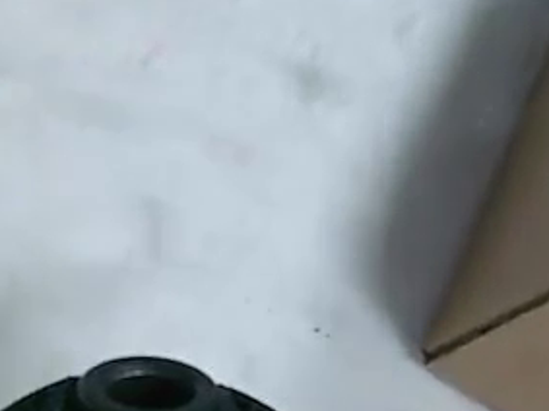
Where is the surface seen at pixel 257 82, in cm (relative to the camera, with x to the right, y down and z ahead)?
(-0.4, -3.0, 21.6)

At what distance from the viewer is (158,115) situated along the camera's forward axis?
20.3 cm

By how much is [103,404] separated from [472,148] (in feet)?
0.457

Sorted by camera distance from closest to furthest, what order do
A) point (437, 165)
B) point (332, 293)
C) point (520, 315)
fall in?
point (520, 315) < point (332, 293) < point (437, 165)

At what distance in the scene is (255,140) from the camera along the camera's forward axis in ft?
0.683

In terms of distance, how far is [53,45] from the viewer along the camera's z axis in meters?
0.202

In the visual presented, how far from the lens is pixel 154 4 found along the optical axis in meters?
0.216

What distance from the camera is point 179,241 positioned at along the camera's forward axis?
0.624 feet

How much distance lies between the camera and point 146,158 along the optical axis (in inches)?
7.75

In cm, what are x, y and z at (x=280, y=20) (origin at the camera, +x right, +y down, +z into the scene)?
(0.1, -4.6, 22.6)

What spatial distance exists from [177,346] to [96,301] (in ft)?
0.064

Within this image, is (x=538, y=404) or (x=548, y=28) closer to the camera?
(x=538, y=404)

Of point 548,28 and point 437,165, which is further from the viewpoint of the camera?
point 548,28

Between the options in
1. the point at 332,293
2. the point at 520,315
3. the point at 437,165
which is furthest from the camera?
the point at 437,165

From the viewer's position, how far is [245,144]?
20.7 centimetres

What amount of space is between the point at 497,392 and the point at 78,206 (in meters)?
0.098

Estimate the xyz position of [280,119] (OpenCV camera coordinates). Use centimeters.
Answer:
(0.1, -2.0, 21.3)

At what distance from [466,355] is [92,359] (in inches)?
3.05

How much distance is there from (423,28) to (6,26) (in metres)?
0.107

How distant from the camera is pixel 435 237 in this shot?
0.212 m

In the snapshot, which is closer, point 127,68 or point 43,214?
point 43,214

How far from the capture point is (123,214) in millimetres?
189

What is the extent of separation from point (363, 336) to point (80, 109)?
81mm
